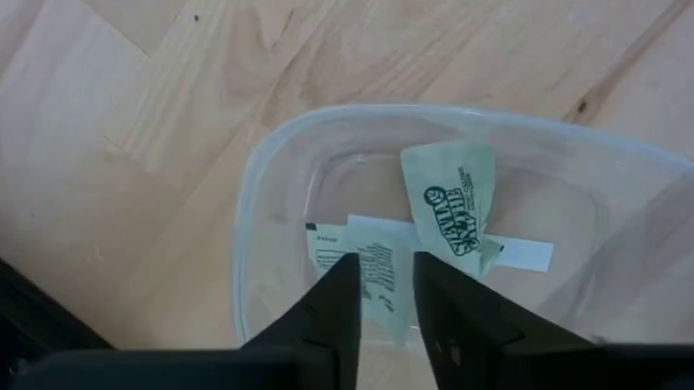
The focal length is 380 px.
Q: whether the point at (x=524, y=201) is farther from the viewer than the point at (x=30, y=234)
Write 1 for yes and 0 for no.
A: 0
Q: What's the straight distance from the point at (x=252, y=99) over to the point at (x=362, y=186) (m)? Reply in plain English.
A: About 0.057 m apart.
Q: Estimate depth: the point at (x=362, y=186). (in m) Reply in plain English.
A: About 0.153 m from the camera.
